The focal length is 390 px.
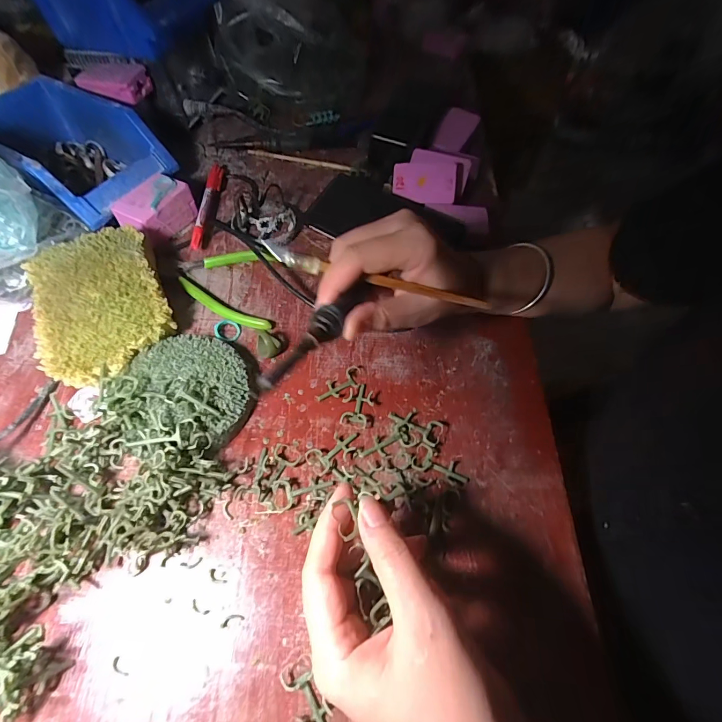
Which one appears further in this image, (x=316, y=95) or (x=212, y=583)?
(x=316, y=95)

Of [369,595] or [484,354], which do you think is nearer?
[369,595]

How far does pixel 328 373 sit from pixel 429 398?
3.49 inches

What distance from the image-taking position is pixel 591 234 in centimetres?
36.2

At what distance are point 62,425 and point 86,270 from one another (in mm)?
129

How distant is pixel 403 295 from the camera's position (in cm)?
26.4

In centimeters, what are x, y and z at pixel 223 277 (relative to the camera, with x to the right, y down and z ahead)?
(-13.8, -8.4, 39.0)

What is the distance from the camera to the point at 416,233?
243 mm

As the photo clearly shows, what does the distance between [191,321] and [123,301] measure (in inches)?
2.28

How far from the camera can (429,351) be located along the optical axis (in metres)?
0.351

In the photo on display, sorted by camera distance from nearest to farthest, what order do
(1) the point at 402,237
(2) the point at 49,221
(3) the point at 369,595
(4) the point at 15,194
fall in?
1. (3) the point at 369,595
2. (1) the point at 402,237
3. (4) the point at 15,194
4. (2) the point at 49,221

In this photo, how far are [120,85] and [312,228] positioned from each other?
0.262m

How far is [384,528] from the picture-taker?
195 mm

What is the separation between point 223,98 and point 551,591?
69.5 centimetres

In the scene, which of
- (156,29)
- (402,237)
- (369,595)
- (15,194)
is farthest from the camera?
(156,29)

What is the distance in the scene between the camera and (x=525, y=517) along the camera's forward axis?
0.277 metres

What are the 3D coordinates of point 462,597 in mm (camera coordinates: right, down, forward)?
(65, 153, 249)

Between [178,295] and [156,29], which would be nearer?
[178,295]

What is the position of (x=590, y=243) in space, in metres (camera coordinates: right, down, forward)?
(0.212, -0.109, 0.358)

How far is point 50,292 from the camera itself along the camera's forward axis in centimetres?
31.2

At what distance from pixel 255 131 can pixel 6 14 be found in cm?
32.4

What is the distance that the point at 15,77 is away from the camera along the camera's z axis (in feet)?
1.431

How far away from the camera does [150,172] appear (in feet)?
1.370
